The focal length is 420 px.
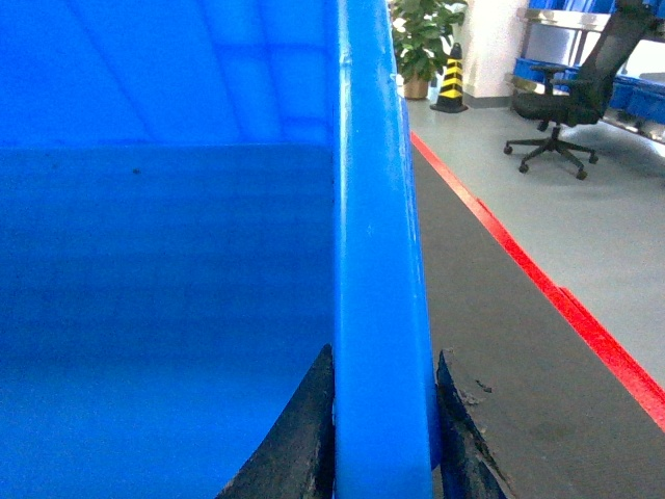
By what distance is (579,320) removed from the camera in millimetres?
515

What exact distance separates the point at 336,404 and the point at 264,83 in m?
0.215

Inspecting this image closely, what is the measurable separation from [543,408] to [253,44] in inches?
15.88

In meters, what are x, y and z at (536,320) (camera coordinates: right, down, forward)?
(0.242, 0.077, 0.510)

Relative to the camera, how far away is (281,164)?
28.3cm

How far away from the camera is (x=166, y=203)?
0.917 ft

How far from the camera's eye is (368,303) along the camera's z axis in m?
0.079

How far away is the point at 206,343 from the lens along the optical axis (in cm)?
23.8

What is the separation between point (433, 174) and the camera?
887mm

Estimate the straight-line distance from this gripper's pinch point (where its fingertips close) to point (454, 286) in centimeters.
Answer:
49.0

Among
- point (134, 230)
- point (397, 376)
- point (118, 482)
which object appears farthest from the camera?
point (134, 230)

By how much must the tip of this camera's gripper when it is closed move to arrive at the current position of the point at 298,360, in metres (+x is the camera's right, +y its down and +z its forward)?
(-0.032, 0.034, 0.131)

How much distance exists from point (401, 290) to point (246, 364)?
173 mm

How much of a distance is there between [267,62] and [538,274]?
1.631 feet

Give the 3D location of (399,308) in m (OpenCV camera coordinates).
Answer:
(0.011, 0.010, 0.079)

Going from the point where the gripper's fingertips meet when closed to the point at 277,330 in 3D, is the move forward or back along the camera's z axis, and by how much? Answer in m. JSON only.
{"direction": "forward", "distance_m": 0.139}

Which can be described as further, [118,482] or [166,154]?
[166,154]

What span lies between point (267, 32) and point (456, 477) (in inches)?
8.54

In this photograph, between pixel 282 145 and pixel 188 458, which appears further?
pixel 282 145

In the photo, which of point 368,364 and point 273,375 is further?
point 273,375

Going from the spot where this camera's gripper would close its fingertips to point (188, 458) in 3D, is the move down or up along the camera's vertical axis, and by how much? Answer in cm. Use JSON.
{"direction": "down", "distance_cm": 7.9}

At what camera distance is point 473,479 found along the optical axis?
68 mm

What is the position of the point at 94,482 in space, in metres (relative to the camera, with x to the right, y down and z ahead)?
(-0.123, 0.113, 0.207)

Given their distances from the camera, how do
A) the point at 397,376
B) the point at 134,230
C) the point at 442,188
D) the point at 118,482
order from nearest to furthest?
the point at 397,376
the point at 118,482
the point at 134,230
the point at 442,188

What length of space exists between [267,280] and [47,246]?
14.8 cm

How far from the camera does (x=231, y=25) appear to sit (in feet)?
0.692

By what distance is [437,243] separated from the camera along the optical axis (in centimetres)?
66.1
